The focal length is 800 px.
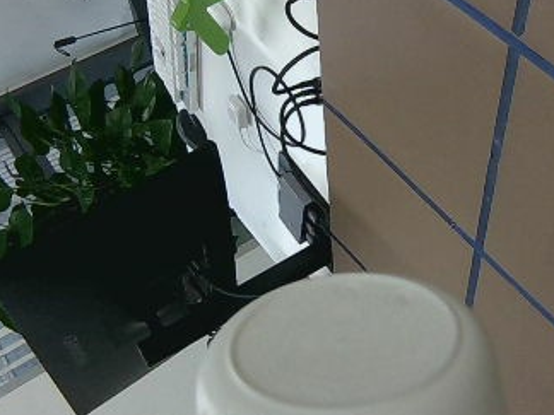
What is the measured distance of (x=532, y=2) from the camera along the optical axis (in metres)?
0.476

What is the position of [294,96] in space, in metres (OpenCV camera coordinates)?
(0.021, -0.129, 0.923)

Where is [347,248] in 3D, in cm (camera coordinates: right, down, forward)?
(8.9, 5.1, 99.5)

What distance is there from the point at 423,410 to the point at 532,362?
2.079 feet

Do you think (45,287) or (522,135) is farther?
(45,287)

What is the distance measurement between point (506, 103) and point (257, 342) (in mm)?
452

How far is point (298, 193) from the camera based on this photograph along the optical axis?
1.212m

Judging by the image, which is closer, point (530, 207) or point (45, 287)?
point (530, 207)

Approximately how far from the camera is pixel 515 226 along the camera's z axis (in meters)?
0.627

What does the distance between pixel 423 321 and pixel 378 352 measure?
0.010 meters

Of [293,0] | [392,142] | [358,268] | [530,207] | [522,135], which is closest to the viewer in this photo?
[522,135]

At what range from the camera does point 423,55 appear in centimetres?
61.9

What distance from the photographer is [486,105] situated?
577mm

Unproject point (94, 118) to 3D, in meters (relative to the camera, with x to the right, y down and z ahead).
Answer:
(-0.678, -0.335, 3.044)

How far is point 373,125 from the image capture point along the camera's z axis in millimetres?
758

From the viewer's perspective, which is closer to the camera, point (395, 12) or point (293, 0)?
point (395, 12)

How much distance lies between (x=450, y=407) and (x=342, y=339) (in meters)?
0.022

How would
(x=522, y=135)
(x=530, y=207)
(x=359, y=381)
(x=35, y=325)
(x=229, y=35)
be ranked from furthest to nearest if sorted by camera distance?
(x=229, y=35) → (x=35, y=325) → (x=530, y=207) → (x=522, y=135) → (x=359, y=381)

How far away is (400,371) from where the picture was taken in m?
0.136

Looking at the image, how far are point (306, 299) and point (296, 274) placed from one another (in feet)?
3.516

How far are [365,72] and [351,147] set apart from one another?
0.127 m

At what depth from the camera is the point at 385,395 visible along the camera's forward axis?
134mm

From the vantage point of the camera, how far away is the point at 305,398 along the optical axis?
0.445 feet
